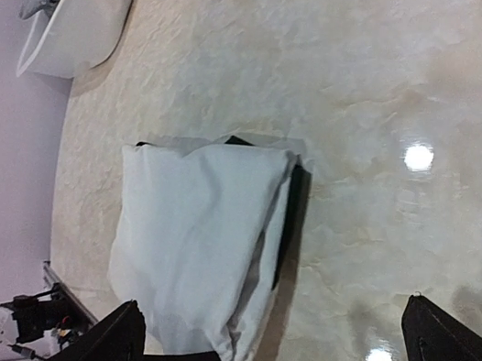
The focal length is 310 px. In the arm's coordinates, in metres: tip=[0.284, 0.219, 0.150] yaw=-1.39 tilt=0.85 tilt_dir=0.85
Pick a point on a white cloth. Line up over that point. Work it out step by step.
White cloth: at (197, 244)
Where the gripper would land: (387, 264)
Gap right in the picture ≈ -0.153 m
Gap up in the picture ≈ 0.016 m
Picture right, in the arm's axes = (cos(yaw), sin(yaw)) = (cos(-1.39), sin(-1.39)) = (0.180, -0.984)
Picture up, in the arm's axes = (-sin(yaw), cos(yaw)) = (0.984, 0.180)
Move = gap right × picture right + gap up × picture up = -0.153 × (0.180, -0.984) + 0.016 × (0.984, 0.180) = (-0.012, 0.153) m
Goal = tip + move = (0.284, 0.219) + (-0.012, 0.153) = (0.272, 0.372) m
Distance to move = √((-0.012)² + 0.153²) = 0.153 m
Lined up before the move (within 0.02 m)? 0.153 ≥ 0.02, so no
